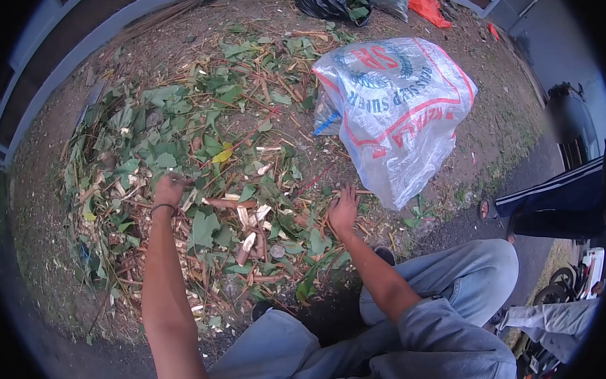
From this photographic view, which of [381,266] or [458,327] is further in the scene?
[381,266]

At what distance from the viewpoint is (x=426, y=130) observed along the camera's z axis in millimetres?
435

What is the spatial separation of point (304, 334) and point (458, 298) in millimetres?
386

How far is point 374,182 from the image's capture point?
53.1 centimetres

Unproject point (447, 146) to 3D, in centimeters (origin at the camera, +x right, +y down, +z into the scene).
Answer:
(45.2, -13.1, 52.4)

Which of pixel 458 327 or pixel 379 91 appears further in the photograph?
pixel 379 91

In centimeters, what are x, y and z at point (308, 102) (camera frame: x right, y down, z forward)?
(2.1, -31.2, 70.1)

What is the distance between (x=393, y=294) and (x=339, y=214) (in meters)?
0.300

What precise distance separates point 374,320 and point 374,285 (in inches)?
7.53

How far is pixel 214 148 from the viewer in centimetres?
58.4

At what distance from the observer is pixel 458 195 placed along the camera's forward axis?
0.756 m

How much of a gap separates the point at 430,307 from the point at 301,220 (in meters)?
0.424

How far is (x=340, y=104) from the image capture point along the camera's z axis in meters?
0.475

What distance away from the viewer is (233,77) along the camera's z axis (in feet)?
2.189

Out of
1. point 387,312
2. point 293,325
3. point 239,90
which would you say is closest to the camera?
point 387,312

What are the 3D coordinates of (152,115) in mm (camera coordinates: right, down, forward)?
(-534, -259, 560)

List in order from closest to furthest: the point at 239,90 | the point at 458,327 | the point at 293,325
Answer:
the point at 458,327
the point at 293,325
the point at 239,90

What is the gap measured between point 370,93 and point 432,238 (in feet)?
1.974

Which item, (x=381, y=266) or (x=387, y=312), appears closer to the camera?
(x=387, y=312)

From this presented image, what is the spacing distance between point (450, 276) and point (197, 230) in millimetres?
596

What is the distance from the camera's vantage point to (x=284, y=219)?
56.5cm

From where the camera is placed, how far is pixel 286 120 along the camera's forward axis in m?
0.696

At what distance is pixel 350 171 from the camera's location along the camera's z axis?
27.22 inches
